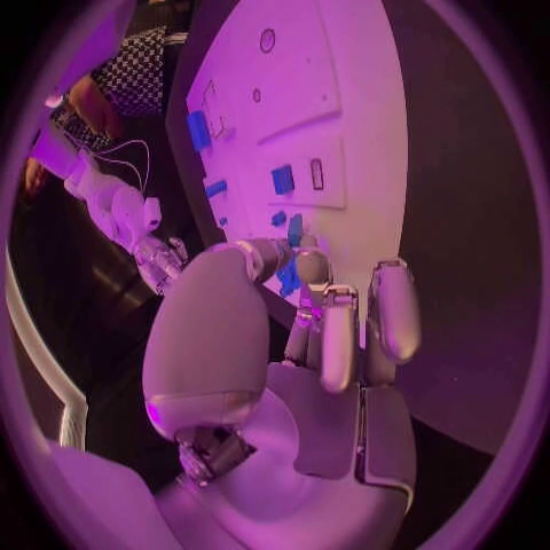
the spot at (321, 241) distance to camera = 6.9 in
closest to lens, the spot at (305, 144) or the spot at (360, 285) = The spot at (305, 144)
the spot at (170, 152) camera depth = 17.8 in
